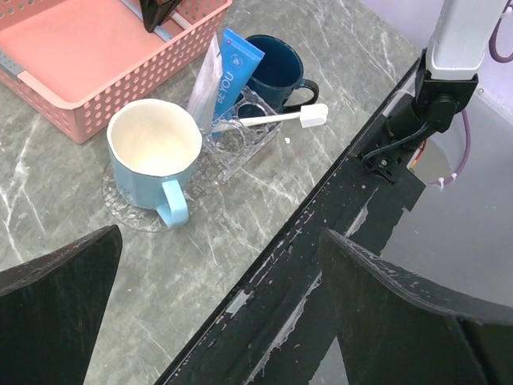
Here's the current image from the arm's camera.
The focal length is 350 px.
* **the dark blue mug near (277, 60) depth value (metres):** 0.475
* **left or right from the fingertips to the light-blue mug near (155, 139):** left
* **gripper lateral delta to the blue toothpaste near (242, 55) (metres):** right: 0.013
* **depth at the blue toothpaste near (242, 55) (metres):** 0.344
* **the light-blue mug near (155, 139) depth (from camera) (metres):** 0.357
* **the tray near (70, 51) approach-axis distance ahead of gripper (metres):** 0.358
